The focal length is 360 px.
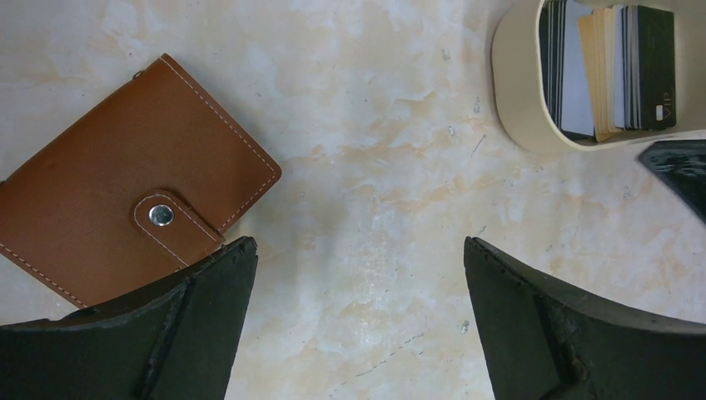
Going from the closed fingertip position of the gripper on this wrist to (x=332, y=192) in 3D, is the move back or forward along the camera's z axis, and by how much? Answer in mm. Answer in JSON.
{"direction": "forward", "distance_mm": 55}

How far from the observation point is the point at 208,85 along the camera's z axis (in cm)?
18.1

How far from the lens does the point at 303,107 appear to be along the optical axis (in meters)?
0.197

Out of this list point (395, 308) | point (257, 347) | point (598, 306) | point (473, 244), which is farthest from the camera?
point (395, 308)

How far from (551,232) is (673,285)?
0.150 m

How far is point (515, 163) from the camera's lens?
0.805ft

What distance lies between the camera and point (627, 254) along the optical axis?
0.938ft

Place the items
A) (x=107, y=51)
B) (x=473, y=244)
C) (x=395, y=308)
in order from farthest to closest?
(x=395, y=308)
(x=107, y=51)
(x=473, y=244)

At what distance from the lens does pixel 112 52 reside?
0.547 feet

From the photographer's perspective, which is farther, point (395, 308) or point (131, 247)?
point (395, 308)

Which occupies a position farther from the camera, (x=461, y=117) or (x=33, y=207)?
(x=461, y=117)

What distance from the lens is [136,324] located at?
7.0 centimetres

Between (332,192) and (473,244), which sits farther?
(332,192)

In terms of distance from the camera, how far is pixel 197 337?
9.6cm

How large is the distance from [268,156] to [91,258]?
0.285ft

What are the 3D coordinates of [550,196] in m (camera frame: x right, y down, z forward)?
(0.138, -0.003, 0.257)

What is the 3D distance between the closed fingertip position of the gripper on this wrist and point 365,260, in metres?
0.066

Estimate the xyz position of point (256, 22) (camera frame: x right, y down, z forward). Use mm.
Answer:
(-54, -93, 187)

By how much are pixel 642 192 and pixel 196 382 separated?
33.9 centimetres

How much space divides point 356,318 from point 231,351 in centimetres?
10.2

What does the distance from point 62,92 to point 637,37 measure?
0.351 m

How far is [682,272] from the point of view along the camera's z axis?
30.9 cm

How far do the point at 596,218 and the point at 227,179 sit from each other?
0.874 ft

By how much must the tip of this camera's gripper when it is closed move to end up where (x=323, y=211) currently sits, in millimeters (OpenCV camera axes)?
(-20, -13, 54)

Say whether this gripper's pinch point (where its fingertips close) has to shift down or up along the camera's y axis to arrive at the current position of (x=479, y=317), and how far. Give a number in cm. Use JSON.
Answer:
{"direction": "down", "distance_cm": 2.3}

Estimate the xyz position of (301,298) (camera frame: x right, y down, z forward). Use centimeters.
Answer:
(-3.2, 5.5, 20.2)

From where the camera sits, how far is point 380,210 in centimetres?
21.5
